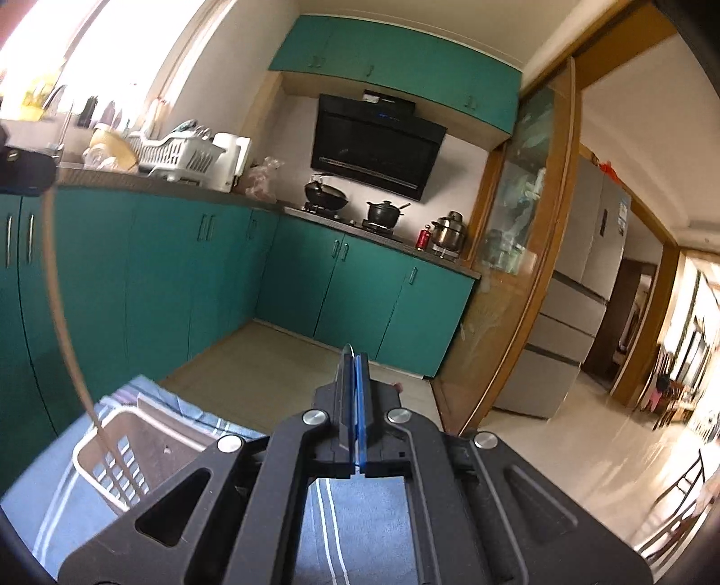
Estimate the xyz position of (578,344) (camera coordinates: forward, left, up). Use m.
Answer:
(1.405, -1.511, -0.355)

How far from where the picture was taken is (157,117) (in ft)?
2.90

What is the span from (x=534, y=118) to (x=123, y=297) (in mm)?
2132

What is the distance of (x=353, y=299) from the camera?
1.66 m

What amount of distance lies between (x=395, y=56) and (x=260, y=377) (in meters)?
2.14

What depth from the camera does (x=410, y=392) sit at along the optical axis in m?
1.55

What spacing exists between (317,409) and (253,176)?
1605 mm

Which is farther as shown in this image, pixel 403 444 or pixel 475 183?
pixel 475 183

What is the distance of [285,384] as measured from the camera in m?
1.24

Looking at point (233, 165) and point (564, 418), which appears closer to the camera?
point (233, 165)

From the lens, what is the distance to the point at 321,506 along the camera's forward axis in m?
0.25

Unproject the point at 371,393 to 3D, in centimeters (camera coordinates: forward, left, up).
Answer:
(9.3, -0.5, -3.5)

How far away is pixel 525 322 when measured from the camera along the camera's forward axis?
1002mm

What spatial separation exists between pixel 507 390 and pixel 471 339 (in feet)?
1.71

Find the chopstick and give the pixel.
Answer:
(59, 315)

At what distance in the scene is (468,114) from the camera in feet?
4.67

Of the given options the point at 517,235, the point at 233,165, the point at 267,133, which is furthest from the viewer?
the point at 267,133

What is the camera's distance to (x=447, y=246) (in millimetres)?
1900
